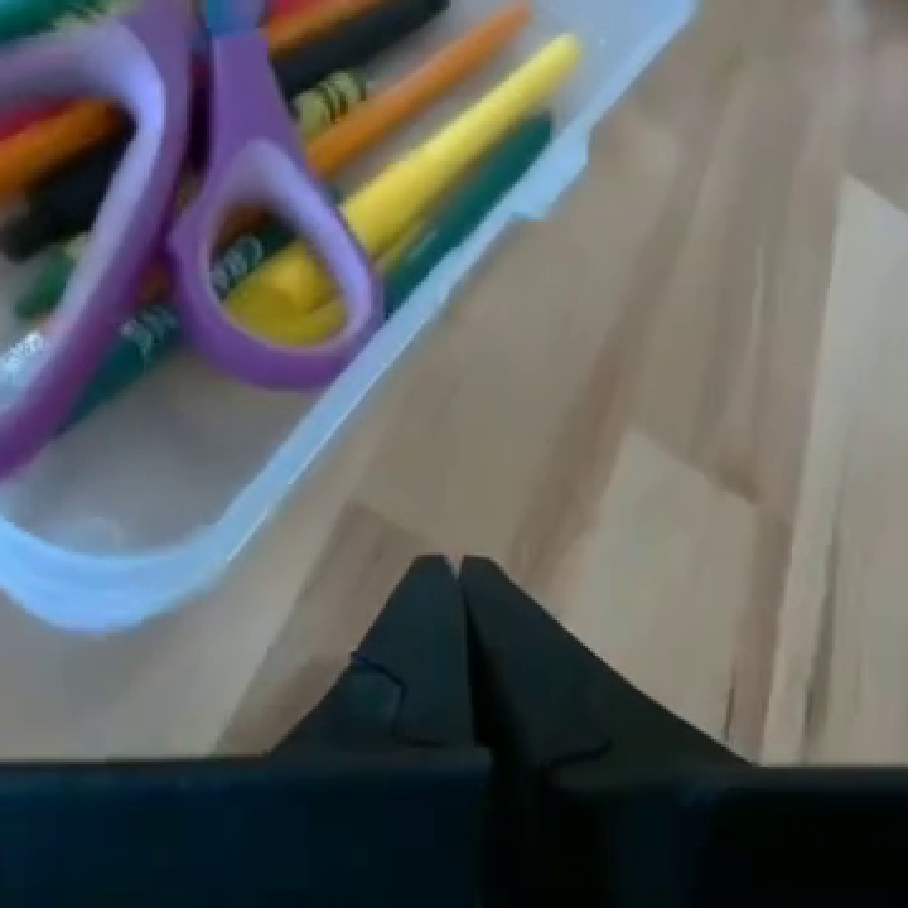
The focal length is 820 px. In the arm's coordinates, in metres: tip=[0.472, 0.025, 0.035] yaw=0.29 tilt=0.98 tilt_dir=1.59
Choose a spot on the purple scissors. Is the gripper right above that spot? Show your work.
Purple scissors: pixel (122, 61)
Spot straight below the gripper: (388, 673)
Offset right in the image ≈ -0.060 m
Offset up in the image ≈ 0.091 m
Image right, in the arm's axes = (cos(yaw), sin(yaw)) = (cos(0.29), sin(0.29)) = (0.958, 0.286)
Image up, in the arm's axes = (-sin(yaw), cos(yaw)) = (-0.286, 0.958)
Move = offset right × image right + offset up × image up = -0.060 × (0.958, 0.286) + 0.091 × (-0.286, 0.958) = (-0.084, 0.070) m
New position = tip + move = (0.472, 0.025) + (-0.084, 0.070) = (0.388, 0.095) m
Distance to move = √((-0.084)² + 0.070²) = 0.109 m
Lined up (within 0.02 m)? 0.109 ≥ 0.02, so no
